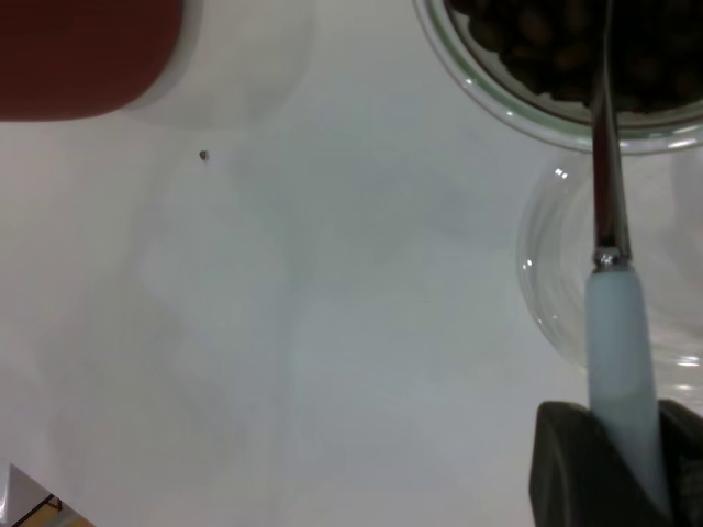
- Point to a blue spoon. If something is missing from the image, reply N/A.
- x=621, y=340
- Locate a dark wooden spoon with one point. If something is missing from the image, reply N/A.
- N/A
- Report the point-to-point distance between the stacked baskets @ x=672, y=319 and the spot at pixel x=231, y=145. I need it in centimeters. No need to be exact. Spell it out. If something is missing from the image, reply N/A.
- N/A
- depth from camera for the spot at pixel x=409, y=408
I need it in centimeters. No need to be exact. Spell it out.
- twenty-six centimetres
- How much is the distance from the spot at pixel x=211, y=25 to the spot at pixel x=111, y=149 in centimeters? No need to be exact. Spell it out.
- eight centimetres
